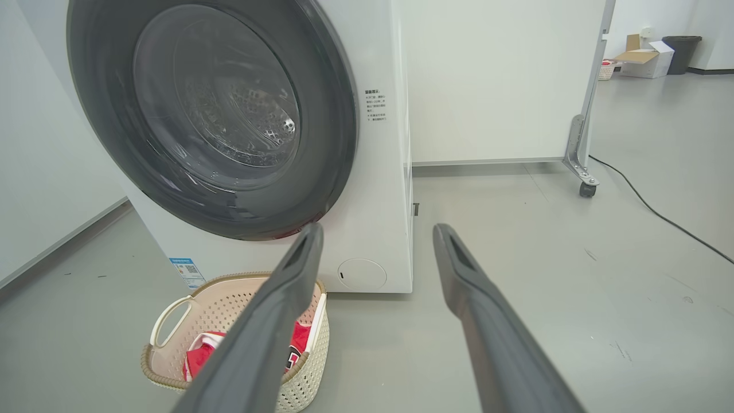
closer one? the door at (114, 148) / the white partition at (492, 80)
The door is closest.
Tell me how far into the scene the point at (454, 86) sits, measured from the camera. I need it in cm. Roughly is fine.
Somewhere near 91 cm.
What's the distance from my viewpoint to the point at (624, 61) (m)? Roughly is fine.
The camera is 2.26 m from the point at (624, 61).
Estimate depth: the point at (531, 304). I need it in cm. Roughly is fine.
Roughly 58 cm.
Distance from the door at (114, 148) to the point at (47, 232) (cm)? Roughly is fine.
Close to 73 cm.
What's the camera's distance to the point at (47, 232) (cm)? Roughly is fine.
That's 85 cm.
